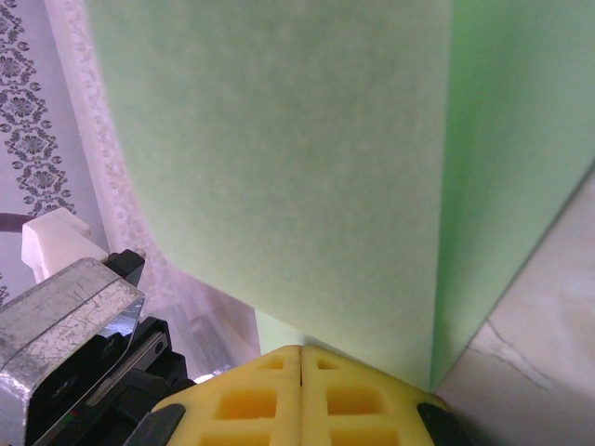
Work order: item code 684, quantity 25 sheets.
Question: Could you check if the spot at pixel x=429, y=312 is closer to the camera than 0.08 meters?
Answer: yes

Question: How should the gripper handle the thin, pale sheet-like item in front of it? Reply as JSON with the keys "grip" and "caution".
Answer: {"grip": "pinch it gently by an edge", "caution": "avoid squeezing or pulling hard, as it could crease or tear"}

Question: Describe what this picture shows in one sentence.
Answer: Yellow gripper fingers are close to a light green folded sheet, with a metal bracket at the left and patterned surfaces behind.

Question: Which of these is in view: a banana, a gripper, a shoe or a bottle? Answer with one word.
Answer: Gripper

Question: need distance the spot at pixel x=429, y=312 to the point at x=280, y=158
Answer: That's roughly 0.037 meters.

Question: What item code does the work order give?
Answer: The work order gives item code 684.

Question: Say whether the point at x=280, y=158 is located less than 0.05 meters from the camera that shot this.
Answer: no

